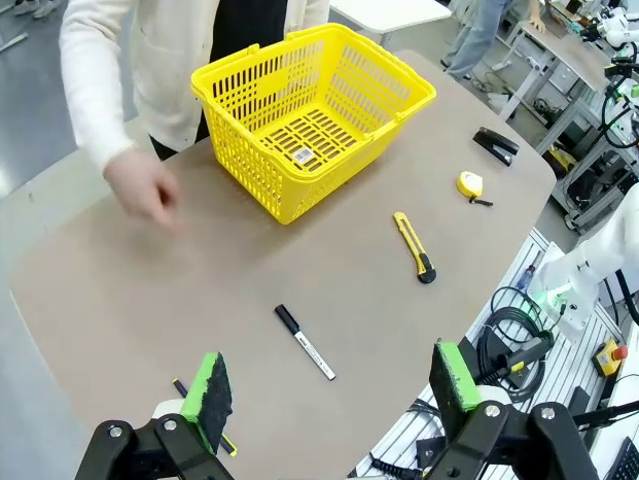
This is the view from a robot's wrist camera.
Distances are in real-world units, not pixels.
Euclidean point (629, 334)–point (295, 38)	46.9 inches
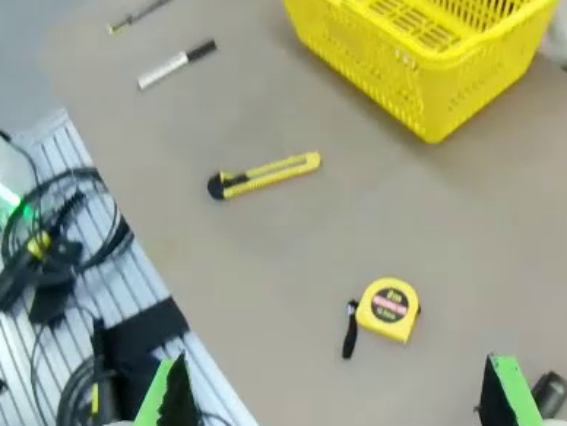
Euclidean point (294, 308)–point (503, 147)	12.7 inches
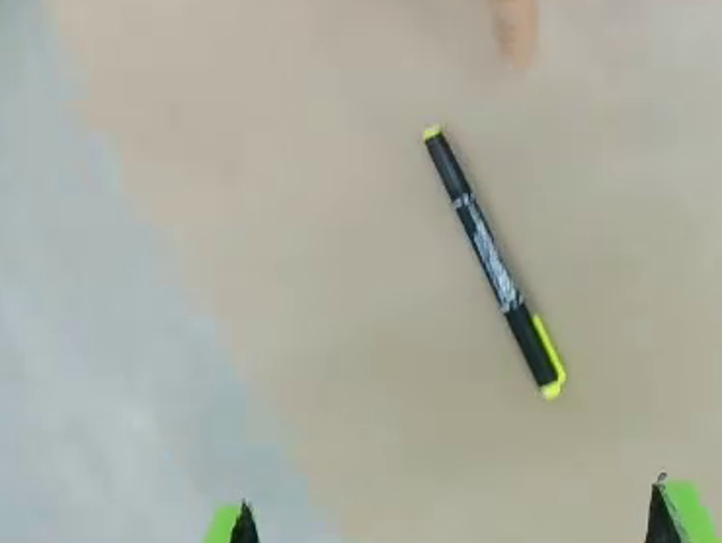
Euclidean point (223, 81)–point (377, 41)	3.2 inches
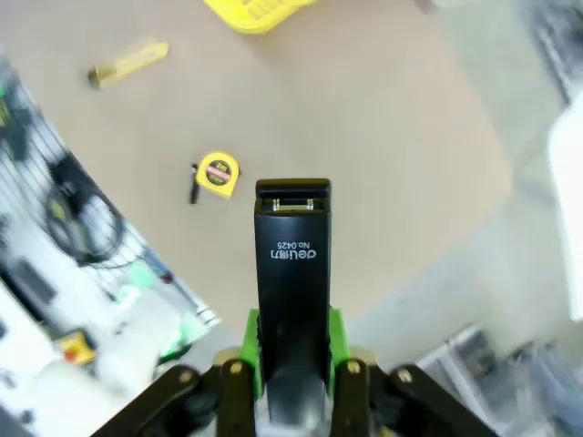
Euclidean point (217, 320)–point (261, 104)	20.7 inches
